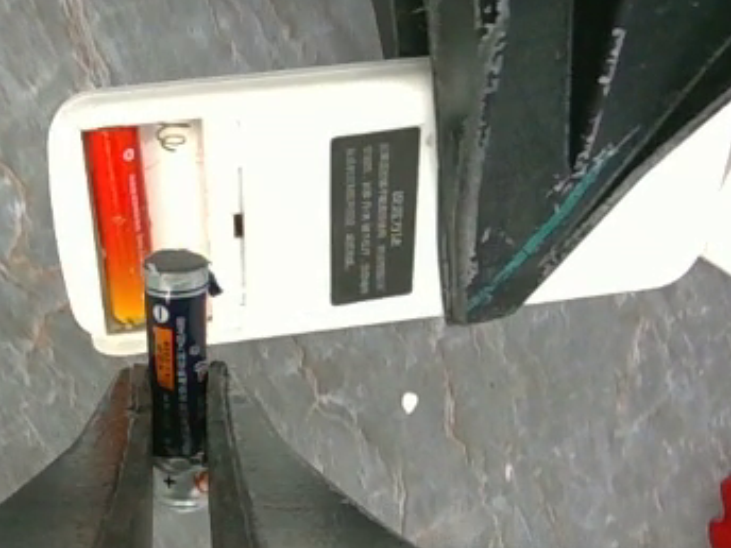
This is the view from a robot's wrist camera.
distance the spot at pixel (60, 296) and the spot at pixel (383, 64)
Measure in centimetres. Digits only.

14.2

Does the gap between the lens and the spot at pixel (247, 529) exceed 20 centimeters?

no

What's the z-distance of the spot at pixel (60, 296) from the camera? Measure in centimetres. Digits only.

26.7

